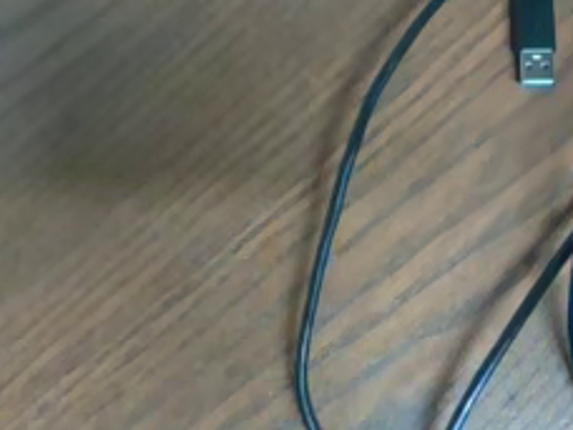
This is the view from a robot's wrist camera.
[request] Give the 3D distance separating point (64, 416) and point (270, 368). Report lengths in centimetres. A rough figure will do.
[reply] about 8 cm
[request] Range to point (280, 106) (centimetres)? A rough figure will do.
[reply] about 32 cm
[request] How far away from the viewer does point (270, 368) sit (centimetres)? A rough figure will do.
[reply] about 30 cm
